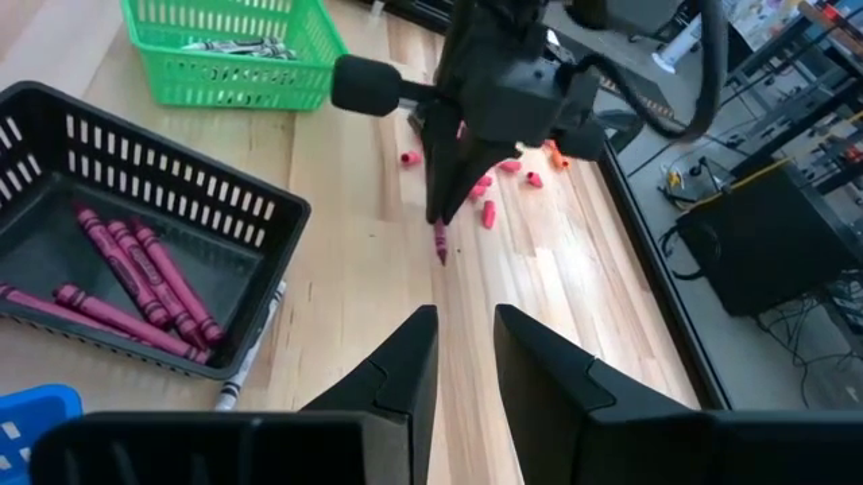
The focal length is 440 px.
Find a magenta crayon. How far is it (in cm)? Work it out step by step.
Position in the image: (70, 295)
Opposite edges: (57, 289), (204, 362)
Apparent size = √((204 − 57)² + (362 − 289)²) = 164 px
Actual size ≈ 7.9 cm
Distance = focal length × actual size ÷ apparent size = 440 × 7.9 ÷ 164 = 21.2 cm
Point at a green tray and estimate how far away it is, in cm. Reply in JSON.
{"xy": [196, 78], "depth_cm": 30.2}
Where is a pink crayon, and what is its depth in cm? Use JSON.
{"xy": [186, 328], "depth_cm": 23.3}
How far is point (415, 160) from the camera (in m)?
0.404
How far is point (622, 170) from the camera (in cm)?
56.1
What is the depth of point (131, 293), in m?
0.233
